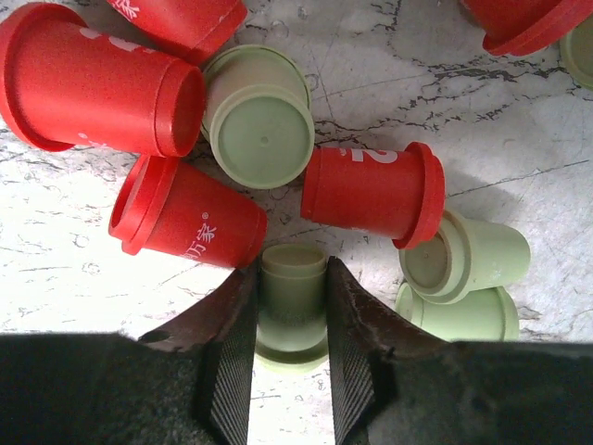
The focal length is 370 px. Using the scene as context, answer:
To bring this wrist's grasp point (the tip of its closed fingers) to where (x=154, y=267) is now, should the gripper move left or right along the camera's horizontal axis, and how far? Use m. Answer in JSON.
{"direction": "left", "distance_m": 0.052}

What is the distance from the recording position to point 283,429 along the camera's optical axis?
0.678ft

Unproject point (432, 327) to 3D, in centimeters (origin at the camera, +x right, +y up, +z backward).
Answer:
(5.5, -4.2, -14.9)

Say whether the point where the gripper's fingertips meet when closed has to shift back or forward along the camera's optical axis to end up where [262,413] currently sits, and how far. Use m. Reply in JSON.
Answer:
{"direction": "forward", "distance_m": 0.049}

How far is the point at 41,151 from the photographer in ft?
0.39

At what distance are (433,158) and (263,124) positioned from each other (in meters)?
0.06

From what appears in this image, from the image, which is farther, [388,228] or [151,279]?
[151,279]

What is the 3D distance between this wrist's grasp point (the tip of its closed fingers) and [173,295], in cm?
4.9

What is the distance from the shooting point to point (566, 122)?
0.14 m

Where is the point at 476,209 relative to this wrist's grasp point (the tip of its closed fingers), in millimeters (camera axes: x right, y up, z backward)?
(82, 25, -6)

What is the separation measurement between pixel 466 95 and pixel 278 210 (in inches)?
3.20

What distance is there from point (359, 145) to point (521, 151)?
2.66 inches

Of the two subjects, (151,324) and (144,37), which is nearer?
(144,37)

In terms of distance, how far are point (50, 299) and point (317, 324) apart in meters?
0.11

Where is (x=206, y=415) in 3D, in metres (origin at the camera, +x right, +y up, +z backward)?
(-0.015, -0.032, -0.061)

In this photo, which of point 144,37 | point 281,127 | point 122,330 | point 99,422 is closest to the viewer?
point 99,422

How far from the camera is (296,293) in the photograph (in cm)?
12.9

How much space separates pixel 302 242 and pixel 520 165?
0.311 feet

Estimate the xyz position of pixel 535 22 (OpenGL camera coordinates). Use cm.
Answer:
(6.2, 5.3, -9.4)

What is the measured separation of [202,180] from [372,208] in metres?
0.05

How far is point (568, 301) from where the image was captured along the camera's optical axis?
0.624 ft

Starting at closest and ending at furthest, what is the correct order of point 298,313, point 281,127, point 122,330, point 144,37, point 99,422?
point 99,422 < point 281,127 < point 144,37 < point 298,313 < point 122,330

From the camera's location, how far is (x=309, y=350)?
0.14 metres

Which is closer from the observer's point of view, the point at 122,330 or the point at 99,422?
the point at 99,422

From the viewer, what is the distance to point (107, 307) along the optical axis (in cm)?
15.2

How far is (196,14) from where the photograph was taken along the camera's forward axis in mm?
87

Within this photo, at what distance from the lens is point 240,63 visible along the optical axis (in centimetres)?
9.5
